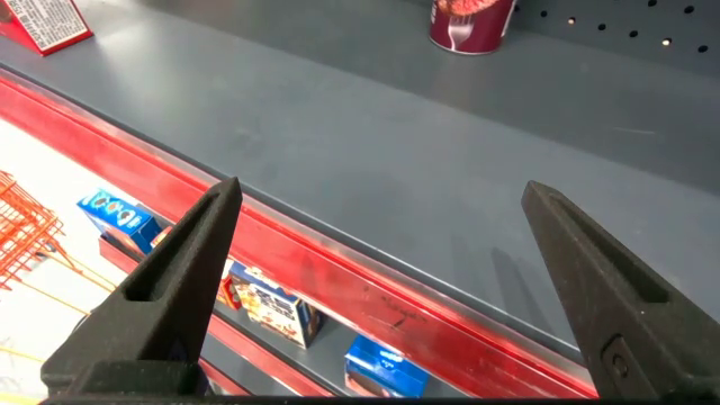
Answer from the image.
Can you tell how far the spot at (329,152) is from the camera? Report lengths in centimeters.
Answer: ~22.6 centimeters.
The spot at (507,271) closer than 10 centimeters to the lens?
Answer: No.
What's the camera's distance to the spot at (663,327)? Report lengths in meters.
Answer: ~0.071 meters.
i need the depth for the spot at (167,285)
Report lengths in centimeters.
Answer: ~8.1 centimeters.
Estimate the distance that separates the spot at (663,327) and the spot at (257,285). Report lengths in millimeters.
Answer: ~388 millimeters.
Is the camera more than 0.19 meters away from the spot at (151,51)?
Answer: Yes.
